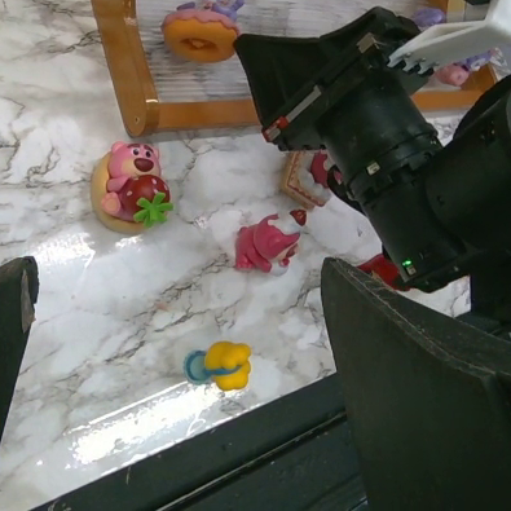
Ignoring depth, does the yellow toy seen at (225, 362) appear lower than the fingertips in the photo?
Yes.
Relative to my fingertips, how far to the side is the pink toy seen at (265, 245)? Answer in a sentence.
Centering the tool tip on the pink toy seen at (265, 245) calls for a sideways translation of 5.6 cm right.
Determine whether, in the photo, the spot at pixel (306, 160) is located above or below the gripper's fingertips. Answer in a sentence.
In the photo, the spot at pixel (306, 160) is above the gripper's fingertips.
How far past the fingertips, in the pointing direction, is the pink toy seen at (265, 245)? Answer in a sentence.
Counting only the direction the gripper points, the pink toy seen at (265, 245) is ahead of the jaw tips by 13.6 cm.
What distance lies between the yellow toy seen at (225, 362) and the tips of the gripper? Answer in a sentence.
The distance from the fingertips to the yellow toy seen at (225, 362) is 19.1 cm.
